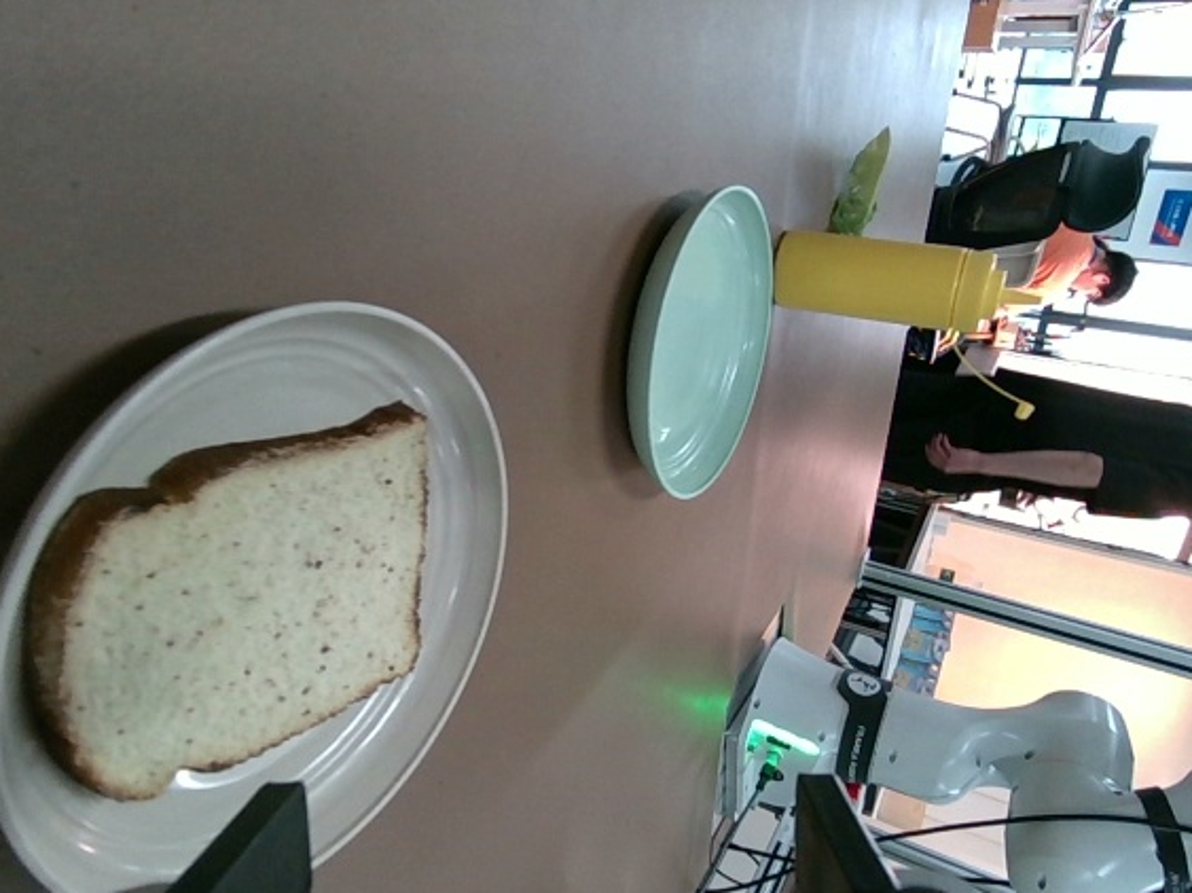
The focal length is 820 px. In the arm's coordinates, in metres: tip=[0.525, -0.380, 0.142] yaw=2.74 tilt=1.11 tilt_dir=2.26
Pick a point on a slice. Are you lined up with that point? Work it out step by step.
Slice: at (219, 604)
Where the gripper would land if lowered straight down: (152, 608)
Gap right in the picture ≈ 0.019 m
Gap up in the picture ≈ -0.011 m
Picture right, in the arm's axes = (cos(yaw), sin(yaw)) = (cos(2.74), sin(2.74)) = (-0.920, 0.391)
Picture up, in the arm's axes = (-sin(yaw), cos(yaw)) = (-0.391, -0.920)
Move = gap right × picture right + gap up × picture up = 0.019 × (-0.920, 0.391) + (-0.011) × (-0.391, -0.920) = (-0.013, 0.018) m
Target = tip + move = (0.525, -0.380) + (-0.013, 0.018) = (0.512, -0.362) m
Distance to move = √((-0.013)² + 0.018²) = 0.022 m
Lined up (within 0.02 m)? 0.022 ≥ 0.02, so no
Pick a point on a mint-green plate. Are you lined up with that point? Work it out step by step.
Mint-green plate: at (703, 312)
Where the gripper would land if lowered straight down: (152, 608)
Gap right in the picture ≈ 0.409 m
Gap up in the picture ≈ -0.037 m (measured parallel to the ground, though from here the point appears above the landing spot)
Picture right, in the arm's axes = (cos(yaw), sin(yaw)) = (cos(2.74), sin(2.74)) = (-0.920, 0.391)
Picture up, in the arm's axes = (-sin(yaw), cos(yaw)) = (-0.391, -0.920)
Move = gap right × picture right + gap up × picture up = 0.409 × (-0.920, 0.391) + (-0.037) × (-0.391, -0.920) = (-0.362, 0.194) m
Target = tip + move = (0.525, -0.380) + (-0.362, 0.194) = (0.163, -0.186) m
Distance to move = √((-0.362)² + 0.194²) = 0.411 m
Lined up (within 0.02 m)? 0.411 ≥ 0.02, so no
